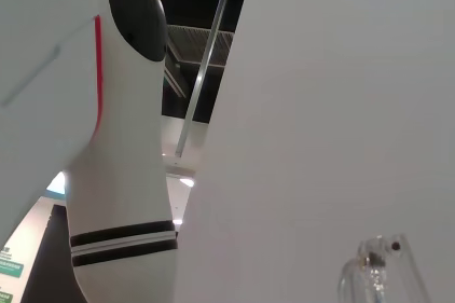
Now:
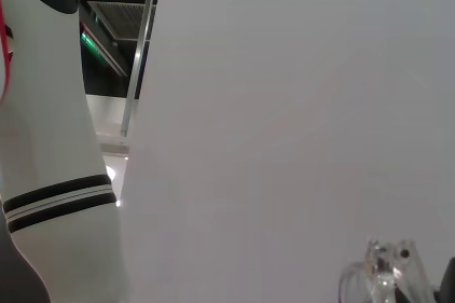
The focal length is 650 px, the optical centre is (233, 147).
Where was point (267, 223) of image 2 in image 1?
[324, 273]
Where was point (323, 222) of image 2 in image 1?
[382, 278]
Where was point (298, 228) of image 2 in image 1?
[355, 280]
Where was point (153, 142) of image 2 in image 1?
[216, 179]
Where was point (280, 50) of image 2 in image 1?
[351, 98]
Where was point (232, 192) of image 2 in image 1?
[290, 237]
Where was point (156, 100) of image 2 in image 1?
[223, 138]
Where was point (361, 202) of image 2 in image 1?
[423, 261]
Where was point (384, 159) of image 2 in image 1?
[450, 219]
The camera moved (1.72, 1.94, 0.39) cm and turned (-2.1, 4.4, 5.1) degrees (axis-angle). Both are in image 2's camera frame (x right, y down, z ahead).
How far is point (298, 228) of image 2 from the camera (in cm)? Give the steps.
Match in image 1: (355, 280)
Lens distortion: small
With the camera's turn undone = (355, 280) rotated by (2.1, -4.4, -5.1) degrees = (313, 245)
Shift in y = 245 − 228 = 17 px
Pixels from centre = 245 − 147 = 98 px
Depth = (focal length × move down − pixels from centre × move ahead) ÷ shift = (650 × 1.94 − 98 × 0.39) ÷ 17 = (1261 − 38.22) ÷ 17 = 1222.78 ÷ 17 = 71.9 cm
